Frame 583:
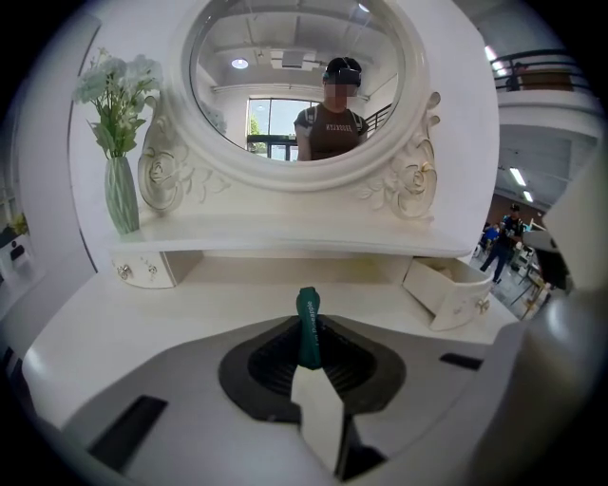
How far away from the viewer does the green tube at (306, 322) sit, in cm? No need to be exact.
about 10 cm
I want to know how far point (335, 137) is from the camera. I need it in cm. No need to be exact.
about 23 cm
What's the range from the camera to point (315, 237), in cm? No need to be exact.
about 18 cm
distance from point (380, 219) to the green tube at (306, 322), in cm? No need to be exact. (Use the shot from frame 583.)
about 26 cm
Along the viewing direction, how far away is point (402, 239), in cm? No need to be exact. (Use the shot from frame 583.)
about 20 cm
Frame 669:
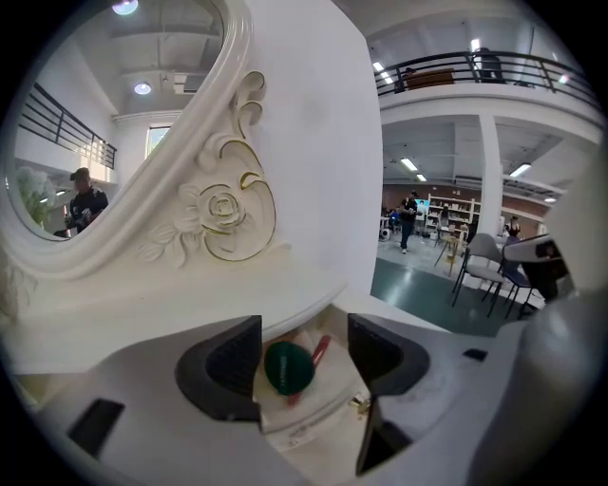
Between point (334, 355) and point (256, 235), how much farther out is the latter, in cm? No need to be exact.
about 6 cm
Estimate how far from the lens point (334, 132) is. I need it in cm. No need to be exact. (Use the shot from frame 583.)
about 23 cm
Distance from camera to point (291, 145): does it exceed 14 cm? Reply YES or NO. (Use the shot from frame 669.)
YES
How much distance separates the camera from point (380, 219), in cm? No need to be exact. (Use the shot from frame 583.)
about 28 cm
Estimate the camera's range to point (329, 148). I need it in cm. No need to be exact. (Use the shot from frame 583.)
about 24 cm
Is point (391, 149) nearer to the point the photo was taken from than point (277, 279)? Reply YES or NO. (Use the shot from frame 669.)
NO
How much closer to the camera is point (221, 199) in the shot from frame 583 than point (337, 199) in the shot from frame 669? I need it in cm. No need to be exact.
17 cm
